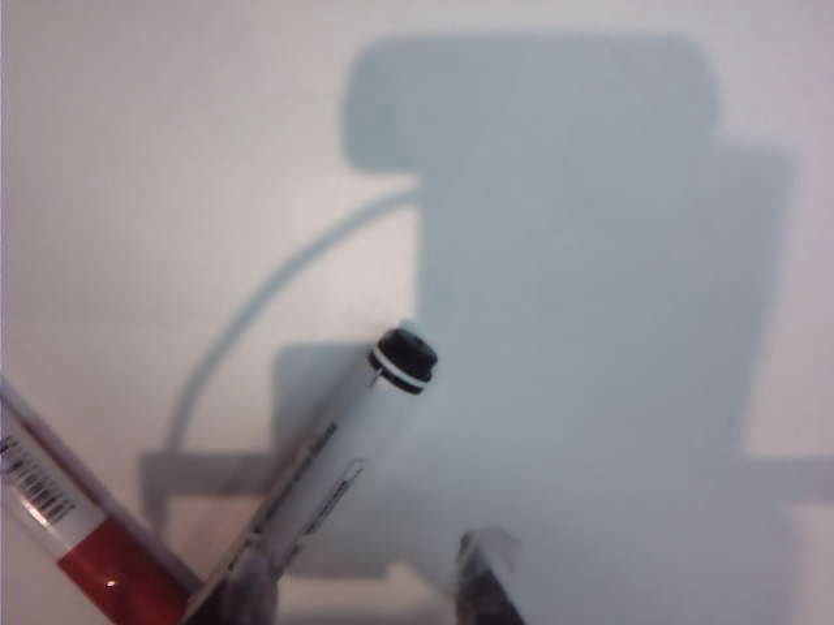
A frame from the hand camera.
Input: Compute the distance between the fingertips and the black marker near x=339, y=475. Report lengths in centimeters.
Output: 4.8cm
Input: Which direction and how far sideways to align the fingertips with the red marker near x=65, y=521? Report lengths in centimeters.
Output: 8.1cm to the left
Input: How far in front of the end effector tip, along its axis, is the red marker near x=65, y=521? Report lengths in centimeters.
Output: 3.5cm
